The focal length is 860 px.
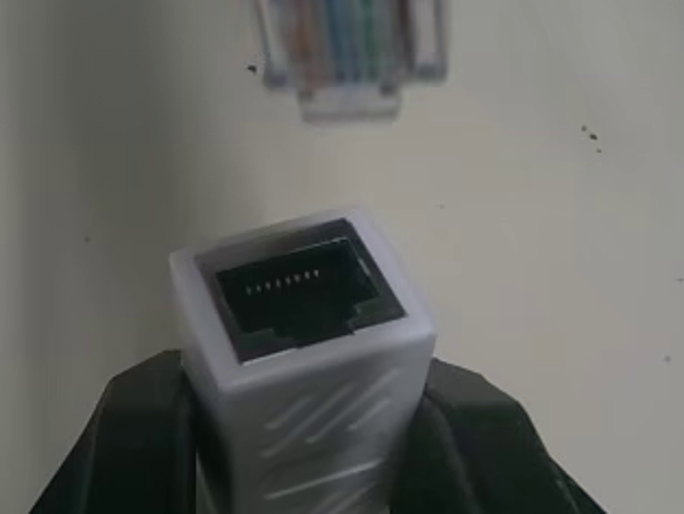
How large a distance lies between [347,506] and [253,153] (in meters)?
0.058

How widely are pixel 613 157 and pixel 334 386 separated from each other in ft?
0.239

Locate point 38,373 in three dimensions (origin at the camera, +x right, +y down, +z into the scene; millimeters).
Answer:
(-39, 15, 107)

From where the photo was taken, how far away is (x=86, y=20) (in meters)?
0.139

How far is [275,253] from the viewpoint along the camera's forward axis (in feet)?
0.273

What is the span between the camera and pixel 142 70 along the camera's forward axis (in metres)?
0.135

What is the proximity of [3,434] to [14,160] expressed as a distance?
0.142 feet

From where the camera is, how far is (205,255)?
0.083 meters

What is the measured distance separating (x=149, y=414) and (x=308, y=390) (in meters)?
0.015

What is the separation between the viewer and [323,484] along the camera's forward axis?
0.087 m

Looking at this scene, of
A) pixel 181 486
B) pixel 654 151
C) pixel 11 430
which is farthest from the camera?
pixel 654 151

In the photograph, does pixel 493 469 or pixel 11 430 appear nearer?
pixel 493 469

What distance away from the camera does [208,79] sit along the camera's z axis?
0.135 meters

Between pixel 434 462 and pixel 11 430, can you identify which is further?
pixel 11 430

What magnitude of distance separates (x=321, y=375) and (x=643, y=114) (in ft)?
0.275

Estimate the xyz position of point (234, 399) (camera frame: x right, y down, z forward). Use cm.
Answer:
(-0.9, 1.2, 7.4)

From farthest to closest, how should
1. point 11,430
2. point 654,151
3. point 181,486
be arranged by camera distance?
1. point 654,151
2. point 11,430
3. point 181,486

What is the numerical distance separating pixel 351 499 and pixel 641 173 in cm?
7.0

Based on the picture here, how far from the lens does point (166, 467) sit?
0.073 metres

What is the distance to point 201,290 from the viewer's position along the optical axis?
0.264 ft

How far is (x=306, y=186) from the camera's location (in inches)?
4.99

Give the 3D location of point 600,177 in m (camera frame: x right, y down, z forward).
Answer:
(0.037, -0.011, 0.131)
